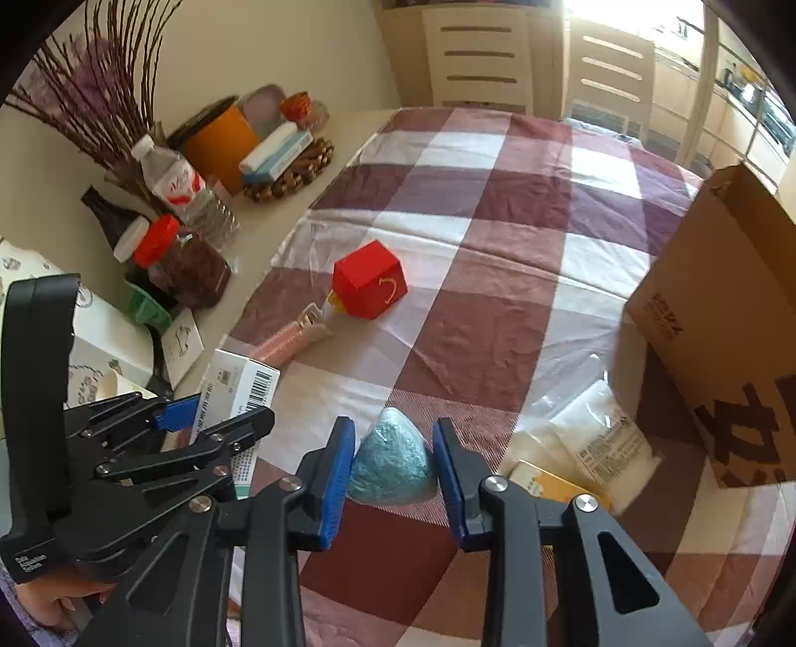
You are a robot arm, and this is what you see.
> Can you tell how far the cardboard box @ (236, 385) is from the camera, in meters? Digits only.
0.153
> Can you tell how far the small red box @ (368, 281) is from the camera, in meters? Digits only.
0.244
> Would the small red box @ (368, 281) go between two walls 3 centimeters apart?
no
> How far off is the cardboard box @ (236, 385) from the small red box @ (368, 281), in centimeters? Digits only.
13.5
